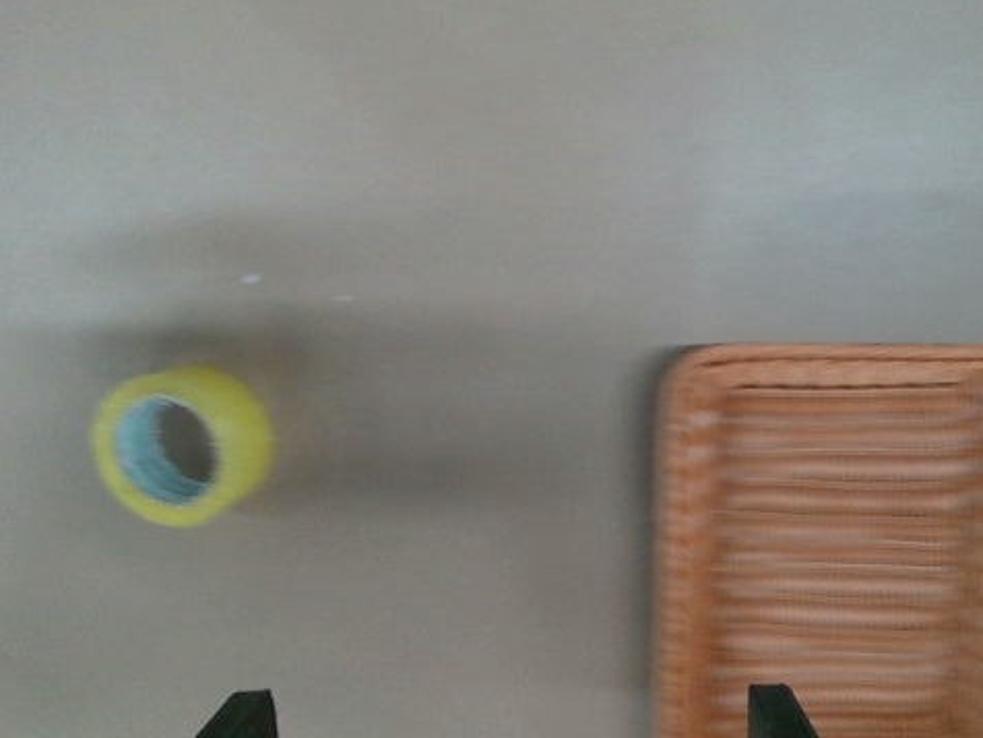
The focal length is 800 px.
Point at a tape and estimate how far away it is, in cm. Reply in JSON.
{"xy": [182, 437], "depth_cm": 60.5}
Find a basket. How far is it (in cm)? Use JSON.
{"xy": [862, 499], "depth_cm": 55.3}
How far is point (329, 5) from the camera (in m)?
0.530
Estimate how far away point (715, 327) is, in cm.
54.5
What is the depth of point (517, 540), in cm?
59.3
